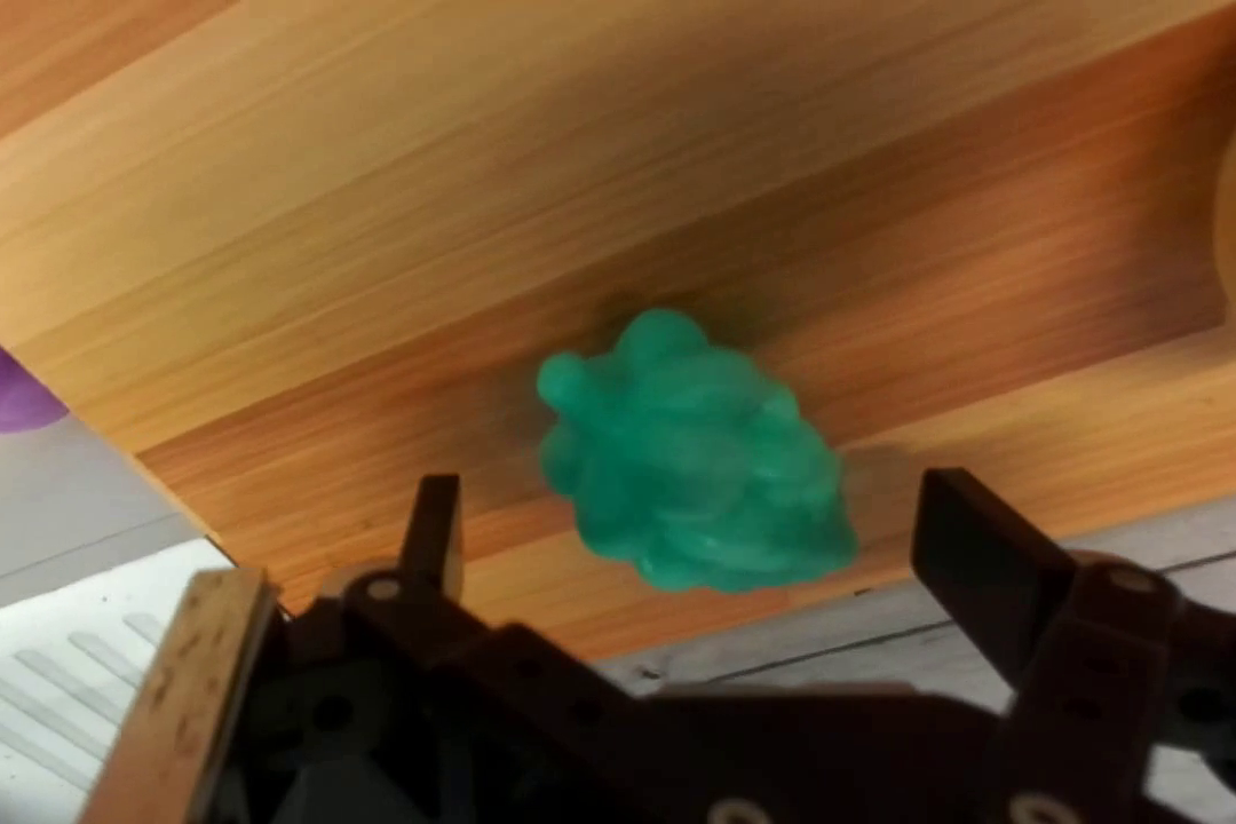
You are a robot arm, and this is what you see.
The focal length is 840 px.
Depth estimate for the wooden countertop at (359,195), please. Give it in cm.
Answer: 13.6 centimeters
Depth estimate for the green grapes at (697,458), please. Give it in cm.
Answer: 12.4 centimeters
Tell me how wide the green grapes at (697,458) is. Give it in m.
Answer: 0.040 meters
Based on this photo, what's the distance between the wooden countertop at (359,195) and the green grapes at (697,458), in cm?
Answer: 6.8 centimeters
